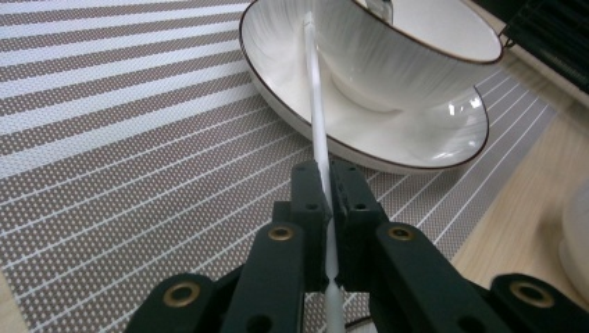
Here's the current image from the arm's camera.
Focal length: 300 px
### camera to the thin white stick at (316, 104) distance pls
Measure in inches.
6.2

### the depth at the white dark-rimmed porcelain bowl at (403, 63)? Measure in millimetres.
150

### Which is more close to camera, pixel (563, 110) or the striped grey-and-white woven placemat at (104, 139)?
striped grey-and-white woven placemat at (104, 139)

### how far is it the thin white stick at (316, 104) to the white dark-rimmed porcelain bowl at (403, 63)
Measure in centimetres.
4.8

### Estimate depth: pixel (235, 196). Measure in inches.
5.9

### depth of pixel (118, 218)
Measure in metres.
0.127

